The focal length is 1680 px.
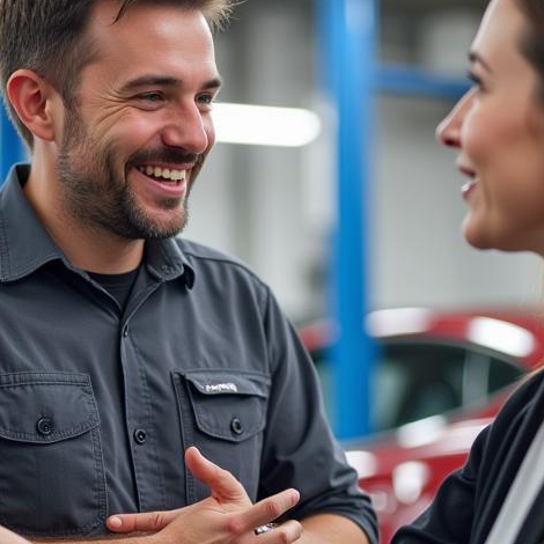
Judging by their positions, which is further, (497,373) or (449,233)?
(449,233)

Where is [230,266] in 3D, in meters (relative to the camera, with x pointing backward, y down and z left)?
(-2.48, -0.01, 0.06)

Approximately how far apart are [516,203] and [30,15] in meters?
1.02

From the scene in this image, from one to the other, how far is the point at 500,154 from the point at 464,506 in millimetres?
419

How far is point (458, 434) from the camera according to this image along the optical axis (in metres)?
4.76

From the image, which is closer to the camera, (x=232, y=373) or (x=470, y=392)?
(x=232, y=373)

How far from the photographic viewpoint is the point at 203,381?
229cm

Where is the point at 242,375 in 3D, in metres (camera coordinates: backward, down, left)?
(-2.35, 0.14, 0.04)

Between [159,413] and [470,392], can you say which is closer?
[159,413]

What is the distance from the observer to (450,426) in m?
4.85

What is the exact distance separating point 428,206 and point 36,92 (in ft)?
52.1

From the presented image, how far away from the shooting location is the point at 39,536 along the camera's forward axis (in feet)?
6.92

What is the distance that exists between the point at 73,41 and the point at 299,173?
47.8 ft

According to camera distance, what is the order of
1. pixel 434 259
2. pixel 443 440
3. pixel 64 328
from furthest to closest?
pixel 434 259 → pixel 443 440 → pixel 64 328

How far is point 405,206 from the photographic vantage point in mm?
17975

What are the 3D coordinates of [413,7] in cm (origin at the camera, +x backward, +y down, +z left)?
(-1781, -276, -149)

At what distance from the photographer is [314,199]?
16455 mm

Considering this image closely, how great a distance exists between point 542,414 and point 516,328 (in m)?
3.41

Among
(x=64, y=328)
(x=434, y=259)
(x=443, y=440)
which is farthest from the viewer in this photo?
(x=434, y=259)

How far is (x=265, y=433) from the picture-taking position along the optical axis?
95.2 inches

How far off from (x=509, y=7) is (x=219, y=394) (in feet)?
2.94

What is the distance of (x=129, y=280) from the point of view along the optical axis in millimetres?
2336

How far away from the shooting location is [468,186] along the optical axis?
1634mm
